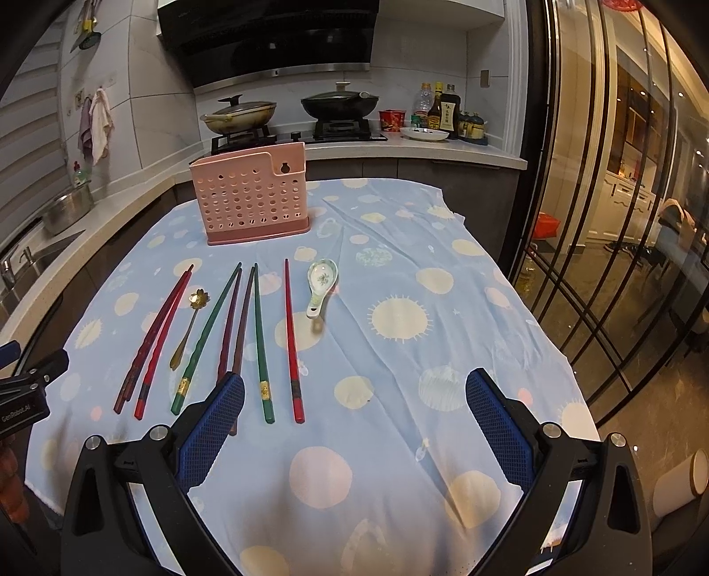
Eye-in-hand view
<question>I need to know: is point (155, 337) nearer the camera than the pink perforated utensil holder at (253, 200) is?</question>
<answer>Yes.</answer>
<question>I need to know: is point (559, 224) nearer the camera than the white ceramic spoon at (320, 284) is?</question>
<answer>No.</answer>
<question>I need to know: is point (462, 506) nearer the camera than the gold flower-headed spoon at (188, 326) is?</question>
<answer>Yes.</answer>
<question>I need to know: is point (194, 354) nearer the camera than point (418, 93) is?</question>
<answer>Yes.</answer>
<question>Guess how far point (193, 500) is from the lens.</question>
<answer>14 centimetres.</answer>
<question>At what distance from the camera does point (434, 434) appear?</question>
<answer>19 centimetres.</answer>
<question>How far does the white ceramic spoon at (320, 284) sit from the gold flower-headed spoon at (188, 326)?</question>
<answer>17 centimetres.</answer>
